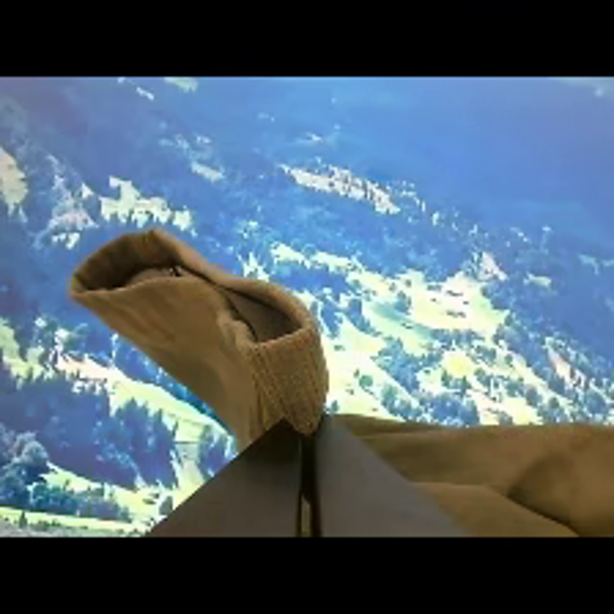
**Is the point at (450, 327) out past 50in from the camera?
A. Yes B. No**
B. No

**Need depth of the point at (423, 319) from the camera.
A. 39.6in B. 18.3in**
B. 18.3in

**Give the depth of the point at (335, 316) relative to the camera.
A. 18.4in B. 11.2in**
A. 18.4in

**Determine whether the point at (61, 141) is located at a distance greater than 10in from the camera.
A. Yes B. No**
A. Yes

**Where along the depth axis is the point at (579, 157), counting from the camera?
A. 10.4in B. 69.7in C. 37.0in D. 19.7in**
D. 19.7in

